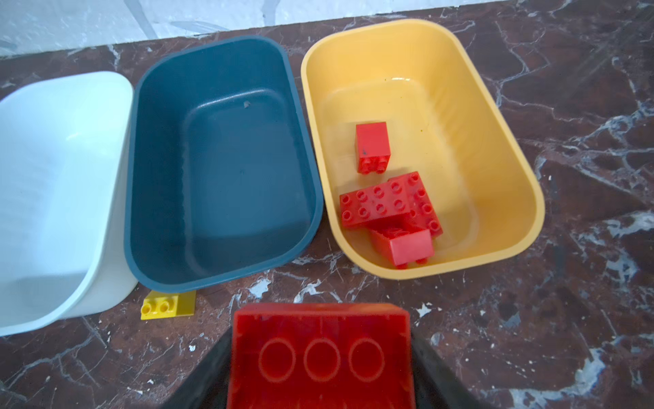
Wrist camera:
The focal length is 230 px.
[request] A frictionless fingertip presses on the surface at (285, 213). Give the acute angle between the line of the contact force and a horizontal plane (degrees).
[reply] approximately 89 deg
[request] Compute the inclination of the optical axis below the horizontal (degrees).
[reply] approximately 68 deg
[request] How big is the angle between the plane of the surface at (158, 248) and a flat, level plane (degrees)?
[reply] approximately 85 deg
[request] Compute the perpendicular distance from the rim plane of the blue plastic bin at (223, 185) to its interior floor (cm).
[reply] approximately 6.3 centimetres
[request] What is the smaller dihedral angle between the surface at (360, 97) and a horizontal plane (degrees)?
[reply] approximately 6 deg
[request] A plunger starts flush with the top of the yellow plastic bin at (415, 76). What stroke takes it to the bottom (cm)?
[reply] approximately 6.4 centimetres
